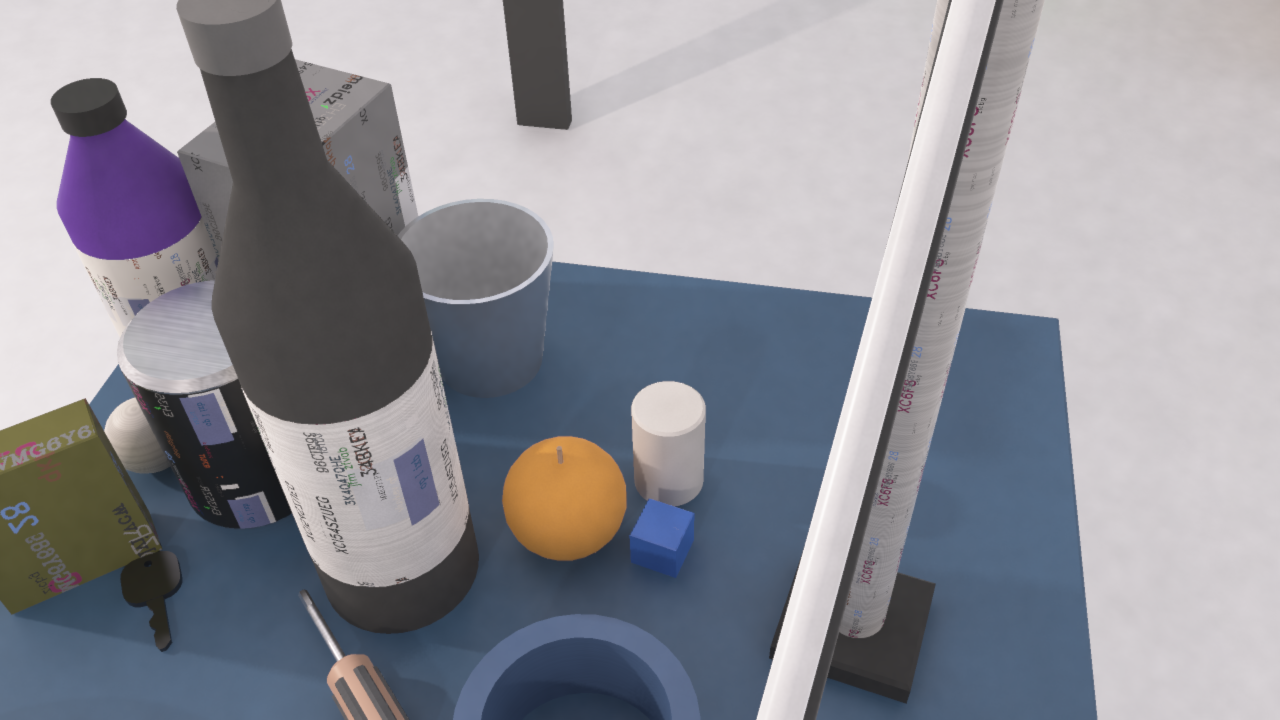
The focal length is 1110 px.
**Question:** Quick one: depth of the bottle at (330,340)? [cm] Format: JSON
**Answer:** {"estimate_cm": 39.0}

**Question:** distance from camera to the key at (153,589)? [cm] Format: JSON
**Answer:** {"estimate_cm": 53.9}

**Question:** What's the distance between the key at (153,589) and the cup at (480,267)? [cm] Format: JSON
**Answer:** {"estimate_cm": 24.1}

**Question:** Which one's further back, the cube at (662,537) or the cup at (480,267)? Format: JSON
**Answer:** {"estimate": "cup"}

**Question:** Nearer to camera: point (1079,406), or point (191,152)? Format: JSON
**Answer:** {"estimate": "point (191,152)"}

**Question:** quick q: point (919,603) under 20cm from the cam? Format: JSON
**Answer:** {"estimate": false}

